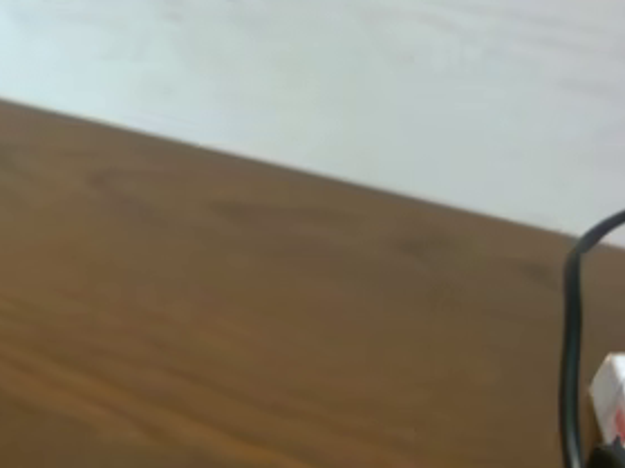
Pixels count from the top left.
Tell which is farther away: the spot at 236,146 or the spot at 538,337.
spot at 236,146

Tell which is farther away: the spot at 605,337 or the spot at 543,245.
spot at 543,245

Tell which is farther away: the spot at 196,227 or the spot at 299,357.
spot at 196,227

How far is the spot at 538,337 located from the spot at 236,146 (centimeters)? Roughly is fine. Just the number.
30

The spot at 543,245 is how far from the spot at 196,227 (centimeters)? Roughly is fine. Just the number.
26

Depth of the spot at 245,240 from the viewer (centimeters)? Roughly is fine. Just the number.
50

